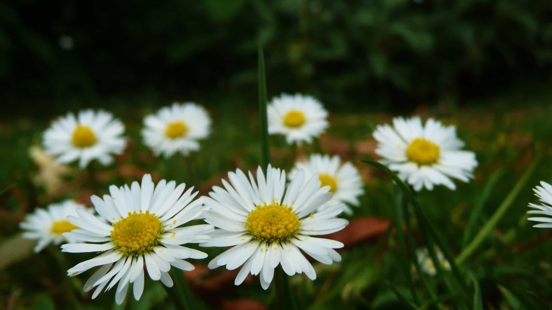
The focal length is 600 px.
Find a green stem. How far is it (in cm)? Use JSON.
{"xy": [497, 214], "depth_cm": 12.3}
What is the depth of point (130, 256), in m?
0.089
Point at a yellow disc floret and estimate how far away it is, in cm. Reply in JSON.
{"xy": [272, 222], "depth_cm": 9.1}
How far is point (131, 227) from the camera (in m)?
0.089
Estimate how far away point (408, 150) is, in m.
0.121
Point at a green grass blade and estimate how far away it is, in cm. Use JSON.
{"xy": [426, 230], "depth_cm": 10.2}
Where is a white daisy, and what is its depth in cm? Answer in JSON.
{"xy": [137, 235], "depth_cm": 8.9}
